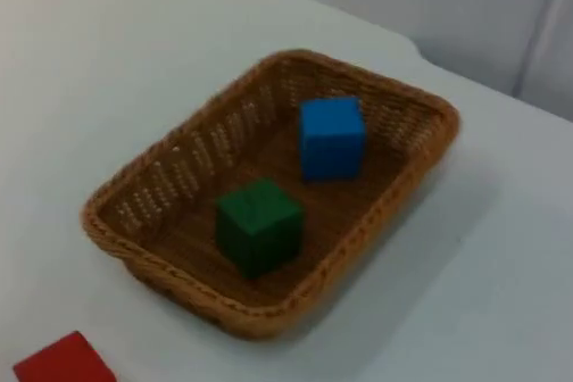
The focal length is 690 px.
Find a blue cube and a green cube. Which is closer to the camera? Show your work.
Blue cube: at (331, 122), depth ≈ 58.1 cm
Green cube: at (260, 223), depth ≈ 50.5 cm
Compare the depths: 50.5 < 58.1
Answer: green cube
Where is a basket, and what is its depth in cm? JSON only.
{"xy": [151, 215], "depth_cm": 57.1}
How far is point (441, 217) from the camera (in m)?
0.591
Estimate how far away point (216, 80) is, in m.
0.741
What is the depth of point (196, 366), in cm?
49.8
